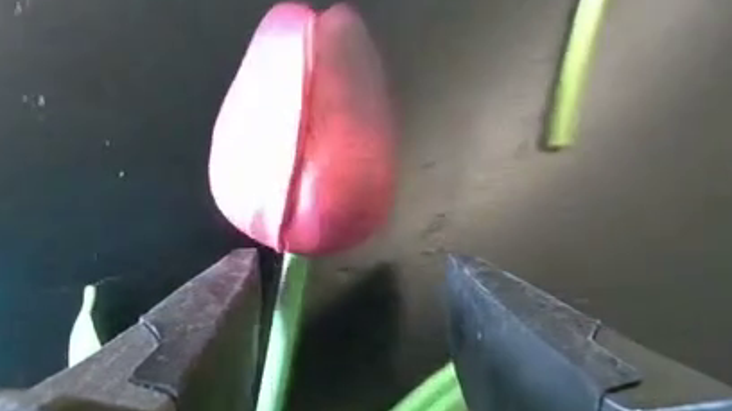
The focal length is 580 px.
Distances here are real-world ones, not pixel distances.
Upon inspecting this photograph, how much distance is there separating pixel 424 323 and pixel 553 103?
0.06 m

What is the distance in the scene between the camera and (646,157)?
13.5 cm

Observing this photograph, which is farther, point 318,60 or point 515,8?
point 515,8

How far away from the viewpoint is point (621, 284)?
13.2 cm

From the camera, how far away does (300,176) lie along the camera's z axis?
9.1cm

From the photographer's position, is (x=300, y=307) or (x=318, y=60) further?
(x=300, y=307)

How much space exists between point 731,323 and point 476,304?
7.8 cm

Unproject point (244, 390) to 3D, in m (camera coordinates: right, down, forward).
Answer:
(-0.019, 0.028, 0.089)

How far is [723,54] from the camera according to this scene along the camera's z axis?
14.0 cm

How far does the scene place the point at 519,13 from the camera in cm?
13.2

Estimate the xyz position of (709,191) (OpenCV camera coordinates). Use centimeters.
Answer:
(7.6, -0.3, 13.7)

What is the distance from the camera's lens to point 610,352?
0.07 meters

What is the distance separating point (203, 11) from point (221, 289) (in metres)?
0.07

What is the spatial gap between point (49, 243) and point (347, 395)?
0.224 ft

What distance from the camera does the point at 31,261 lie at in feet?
0.37

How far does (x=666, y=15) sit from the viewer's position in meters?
0.14

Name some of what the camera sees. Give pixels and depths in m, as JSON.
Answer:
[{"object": "dark pink tulip", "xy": [302, 130], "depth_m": 0.090}, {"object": "stem", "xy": [271, 354], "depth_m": 0.115}]

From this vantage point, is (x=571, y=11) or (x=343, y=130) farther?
(x=571, y=11)
